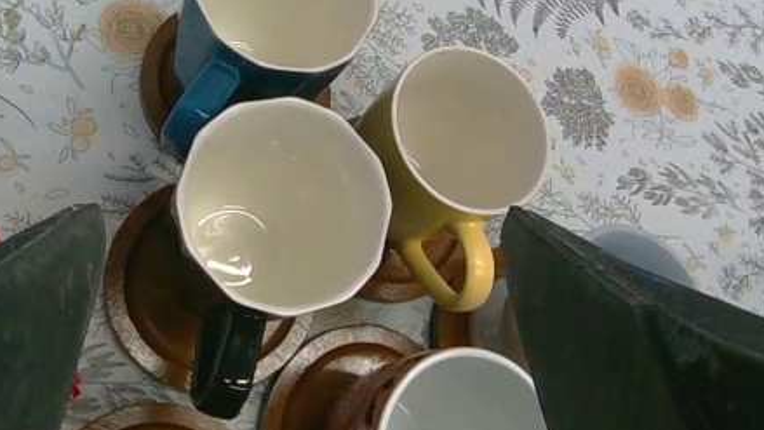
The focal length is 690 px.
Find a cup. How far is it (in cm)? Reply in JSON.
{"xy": [279, 9], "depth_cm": 32.5}
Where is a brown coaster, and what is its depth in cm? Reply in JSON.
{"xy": [341, 354], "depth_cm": 35.5}
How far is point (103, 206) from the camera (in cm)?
35.1
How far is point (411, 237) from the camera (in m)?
0.336
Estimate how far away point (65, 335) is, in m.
0.127
